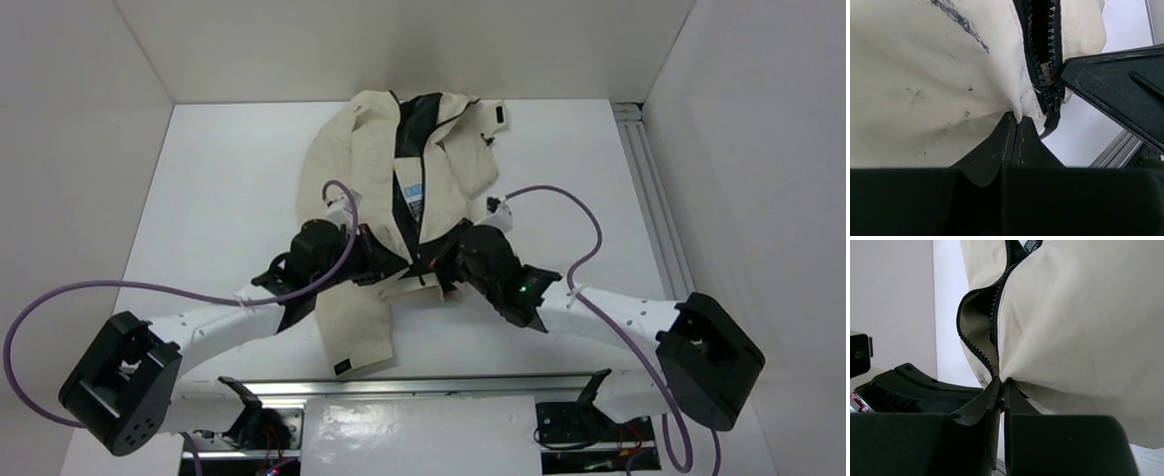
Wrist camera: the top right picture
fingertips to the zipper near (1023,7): 5.7 centimeters.
